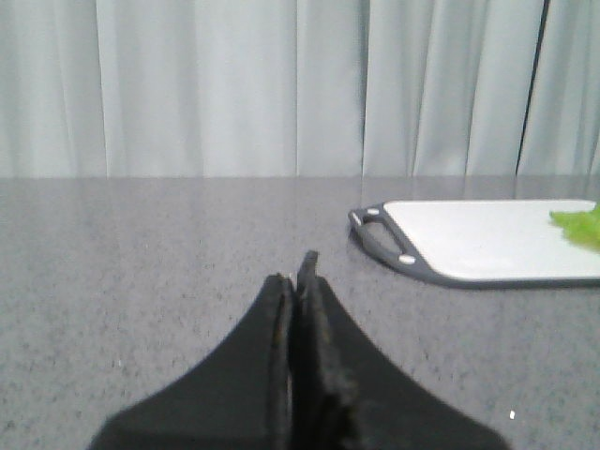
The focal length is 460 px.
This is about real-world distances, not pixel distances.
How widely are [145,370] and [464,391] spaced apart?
190mm

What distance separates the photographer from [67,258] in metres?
0.447

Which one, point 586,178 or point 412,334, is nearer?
point 412,334

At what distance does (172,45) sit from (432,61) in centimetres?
41.5

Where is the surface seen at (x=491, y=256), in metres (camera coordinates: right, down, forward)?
(0.184, 0.050, 0.446)

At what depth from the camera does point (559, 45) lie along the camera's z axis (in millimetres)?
760

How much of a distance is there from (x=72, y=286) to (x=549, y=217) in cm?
53.2

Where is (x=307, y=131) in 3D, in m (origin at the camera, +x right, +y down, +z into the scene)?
(0.012, -0.122, 0.770)

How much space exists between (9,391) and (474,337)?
11.54 inches

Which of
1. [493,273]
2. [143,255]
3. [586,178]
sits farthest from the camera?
[586,178]

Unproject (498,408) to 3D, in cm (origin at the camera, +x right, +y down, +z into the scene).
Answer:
(10.9, 11.2, 25.5)

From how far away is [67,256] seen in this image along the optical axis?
17.79 inches

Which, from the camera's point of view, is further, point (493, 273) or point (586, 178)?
point (586, 178)

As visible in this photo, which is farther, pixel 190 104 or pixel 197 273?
pixel 190 104

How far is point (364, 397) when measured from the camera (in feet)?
0.205

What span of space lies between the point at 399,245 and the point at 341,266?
8.0 centimetres

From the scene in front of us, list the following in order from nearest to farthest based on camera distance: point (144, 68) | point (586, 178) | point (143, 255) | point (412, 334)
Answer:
point (412, 334), point (143, 255), point (144, 68), point (586, 178)

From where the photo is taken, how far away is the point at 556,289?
396 millimetres

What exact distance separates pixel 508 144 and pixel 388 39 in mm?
284

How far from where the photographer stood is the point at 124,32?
2.307 feet

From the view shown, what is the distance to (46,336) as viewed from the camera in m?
0.319

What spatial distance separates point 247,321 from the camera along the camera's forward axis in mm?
91

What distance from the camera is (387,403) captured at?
62mm
